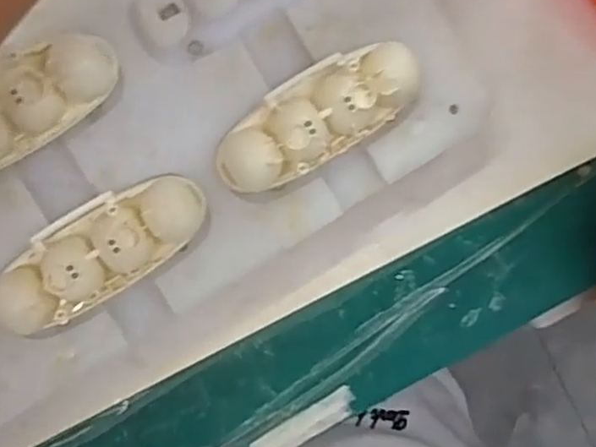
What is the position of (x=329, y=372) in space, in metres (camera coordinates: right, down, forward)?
(0.010, 0.050, 0.227)

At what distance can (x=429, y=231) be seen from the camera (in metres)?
0.228

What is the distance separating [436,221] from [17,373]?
13.9 centimetres

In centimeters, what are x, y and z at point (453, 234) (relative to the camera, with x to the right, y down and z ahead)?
(5.3, 0.4, 23.0)

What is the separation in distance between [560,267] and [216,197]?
0.126 metres

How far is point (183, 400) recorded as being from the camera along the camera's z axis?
22.0 cm

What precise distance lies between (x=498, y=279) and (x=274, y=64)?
106mm

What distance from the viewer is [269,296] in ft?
0.731

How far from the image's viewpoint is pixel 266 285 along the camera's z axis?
0.222 metres

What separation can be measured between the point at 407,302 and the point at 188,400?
0.262 feet

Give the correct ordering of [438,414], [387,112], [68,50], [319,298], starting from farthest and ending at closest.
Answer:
1. [438,414]
2. [319,298]
3. [387,112]
4. [68,50]

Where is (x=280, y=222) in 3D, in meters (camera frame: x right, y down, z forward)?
(-0.005, 0.000, 0.202)

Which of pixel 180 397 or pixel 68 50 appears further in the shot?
pixel 180 397

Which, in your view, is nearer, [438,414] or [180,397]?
[180,397]

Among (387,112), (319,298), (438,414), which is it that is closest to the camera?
(387,112)

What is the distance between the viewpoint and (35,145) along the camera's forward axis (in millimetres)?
187

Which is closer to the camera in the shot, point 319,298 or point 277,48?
point 277,48

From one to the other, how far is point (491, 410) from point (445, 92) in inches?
40.48

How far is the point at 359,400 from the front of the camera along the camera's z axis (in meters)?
0.229

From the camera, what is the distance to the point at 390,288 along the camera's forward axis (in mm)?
229

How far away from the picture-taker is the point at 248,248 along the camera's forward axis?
0.201 m

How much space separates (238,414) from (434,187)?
0.100 meters

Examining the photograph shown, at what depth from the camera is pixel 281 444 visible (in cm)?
22.5
